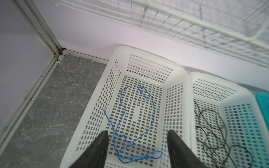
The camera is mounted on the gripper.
quick q: the spot at pixel 127,119 under 5.1in from the cam?
[1] Yes
[2] No
Answer:
[2]
Estimate depth: the spot at pixel 52,103.
[1] 12in
[2] 20in
Answer:
[1]
What is the direct line distance between the spot at pixel 206,132 and the spot at pixel 143,98?
[1] 10in
[2] 5in
Answer:
[1]
From the viewpoint of this shot, is the spot at pixel 206,132 under 24in away?
[1] Yes
[2] No
Answer:
[1]
The spot at pixel 124,107 is less than 5.5in from camera, true?
[1] No
[2] Yes
Answer:
[1]
Depth estimate for the spot at pixel 115,132, please.
[1] 18in
[2] 12in
Answer:
[2]
how far away is the spot at pixel 87,131 from the spot at pixel 124,107
[1] 10in
[2] 3in
[3] 20in
[4] 5in
Answer:
[4]
